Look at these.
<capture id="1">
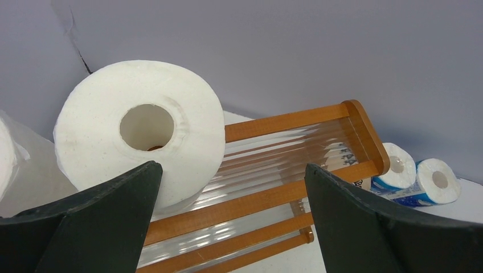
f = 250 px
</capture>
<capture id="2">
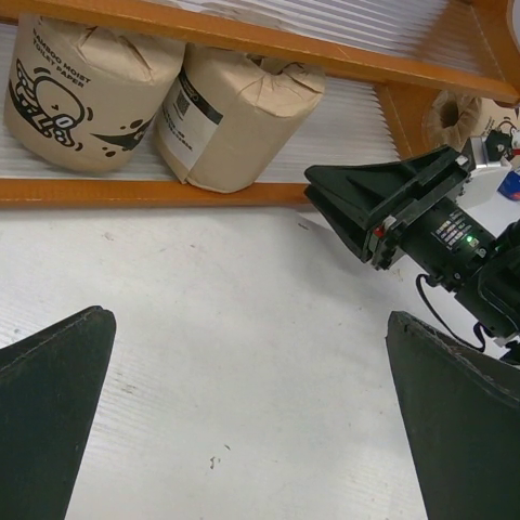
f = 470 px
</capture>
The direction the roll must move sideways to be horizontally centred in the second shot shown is right.
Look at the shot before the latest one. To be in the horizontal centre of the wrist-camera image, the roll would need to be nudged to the right.
